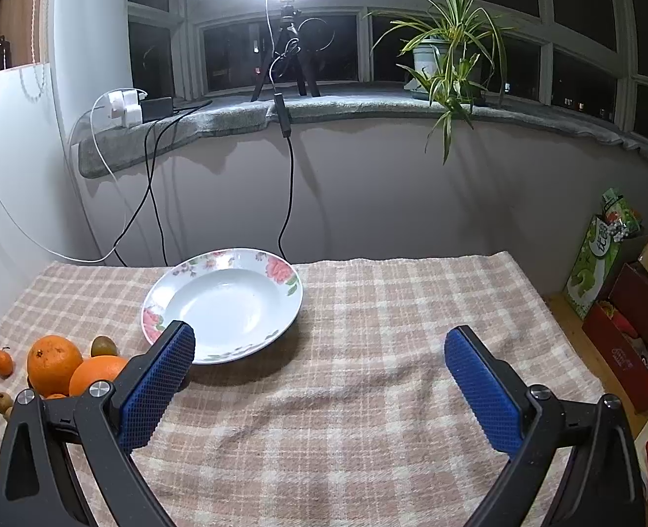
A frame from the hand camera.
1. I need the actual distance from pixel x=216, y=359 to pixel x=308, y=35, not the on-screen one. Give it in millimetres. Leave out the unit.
1189
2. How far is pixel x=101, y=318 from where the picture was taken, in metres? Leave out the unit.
0.309
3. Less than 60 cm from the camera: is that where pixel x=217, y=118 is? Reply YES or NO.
YES
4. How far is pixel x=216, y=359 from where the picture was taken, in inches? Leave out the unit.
9.3
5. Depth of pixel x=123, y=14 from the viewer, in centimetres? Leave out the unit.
46.9
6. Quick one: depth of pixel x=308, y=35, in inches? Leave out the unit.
36.7
